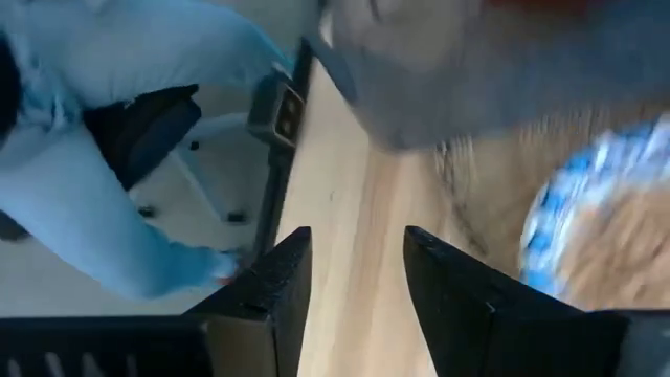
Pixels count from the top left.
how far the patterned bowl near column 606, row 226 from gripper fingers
Approximately 217 mm.

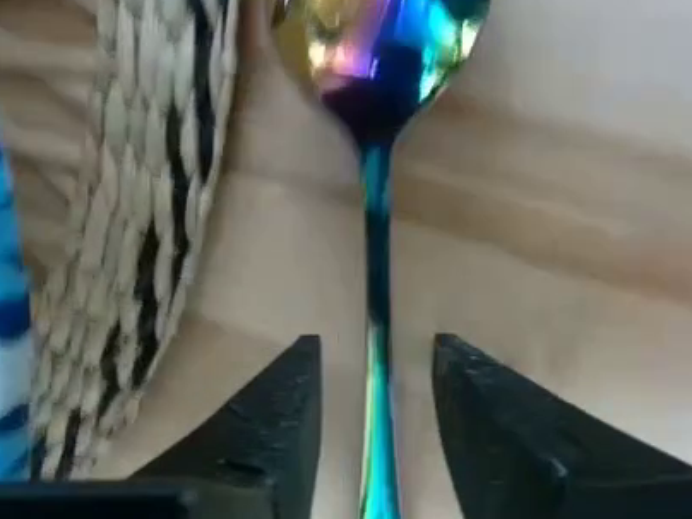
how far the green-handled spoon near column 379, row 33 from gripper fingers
Approximately 60 mm.

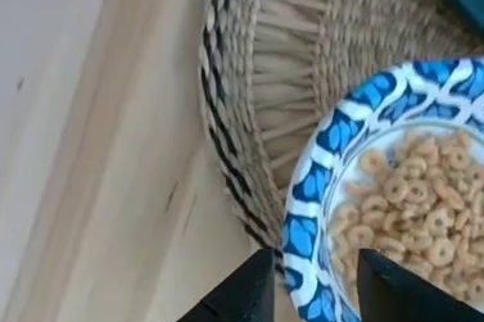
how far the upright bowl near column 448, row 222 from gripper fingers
Approximately 150 mm.

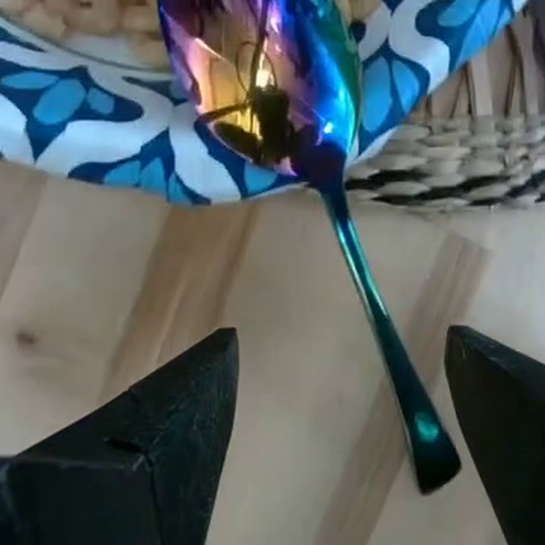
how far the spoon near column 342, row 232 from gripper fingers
Approximately 47 mm.

